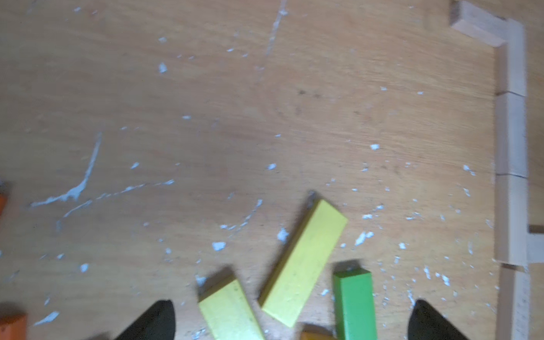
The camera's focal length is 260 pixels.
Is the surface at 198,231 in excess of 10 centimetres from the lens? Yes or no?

Yes

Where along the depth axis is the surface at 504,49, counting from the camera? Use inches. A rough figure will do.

11

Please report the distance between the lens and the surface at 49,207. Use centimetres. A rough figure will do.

17

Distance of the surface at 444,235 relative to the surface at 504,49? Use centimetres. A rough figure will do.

22

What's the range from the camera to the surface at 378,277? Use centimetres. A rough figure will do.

23

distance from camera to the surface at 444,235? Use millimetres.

254

